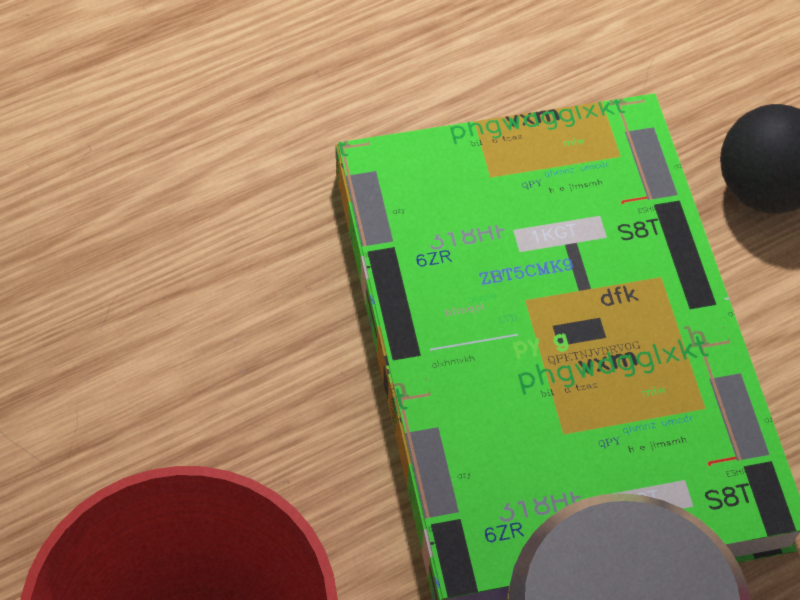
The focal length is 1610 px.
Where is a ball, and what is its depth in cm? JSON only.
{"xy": [764, 159], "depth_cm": 61.2}
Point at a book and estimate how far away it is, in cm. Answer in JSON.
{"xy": [555, 335], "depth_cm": 58.8}
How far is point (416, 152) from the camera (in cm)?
62.8
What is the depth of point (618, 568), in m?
0.437
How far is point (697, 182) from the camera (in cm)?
65.1
